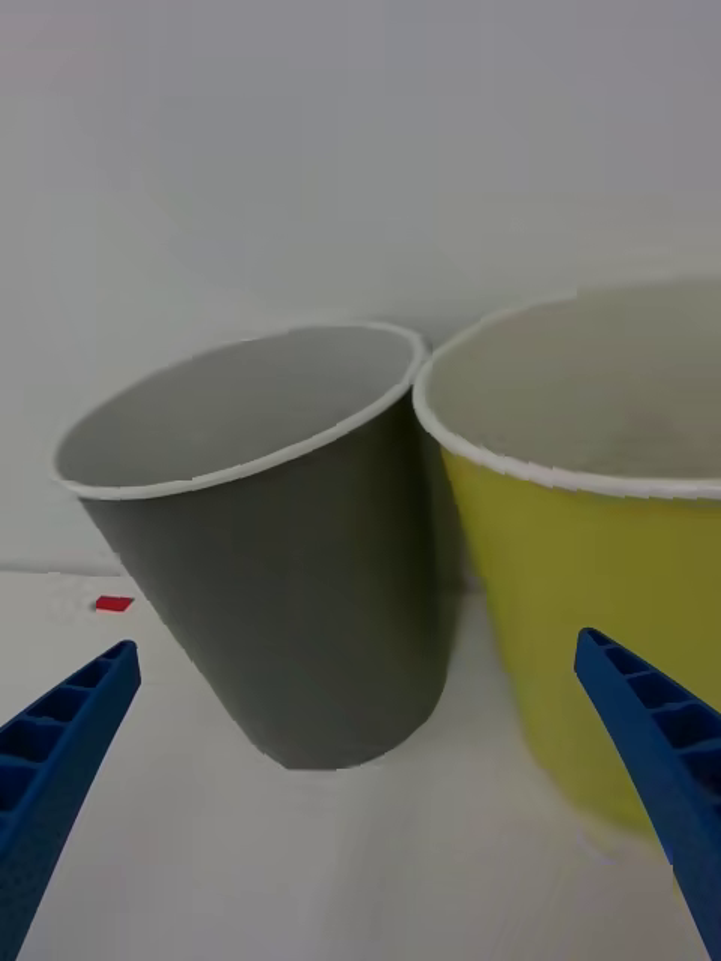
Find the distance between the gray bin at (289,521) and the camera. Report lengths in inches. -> 10.0 inches
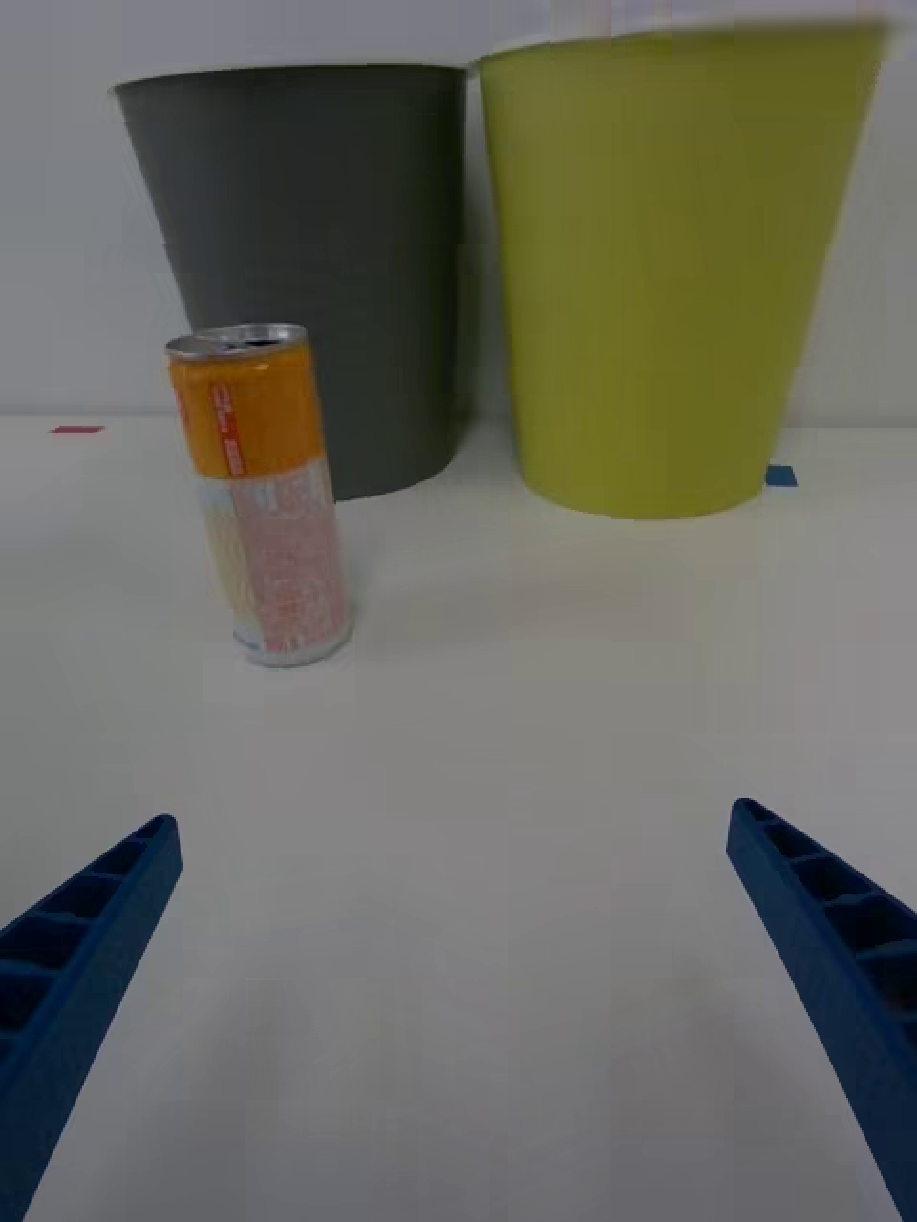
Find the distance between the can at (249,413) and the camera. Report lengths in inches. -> 10.3 inches
